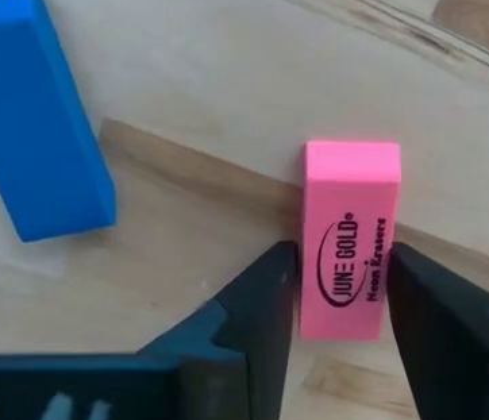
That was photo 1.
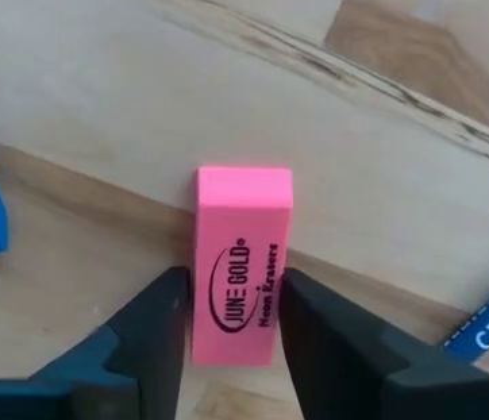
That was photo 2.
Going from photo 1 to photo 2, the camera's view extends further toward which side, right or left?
right

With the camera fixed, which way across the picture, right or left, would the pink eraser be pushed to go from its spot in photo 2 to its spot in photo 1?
right

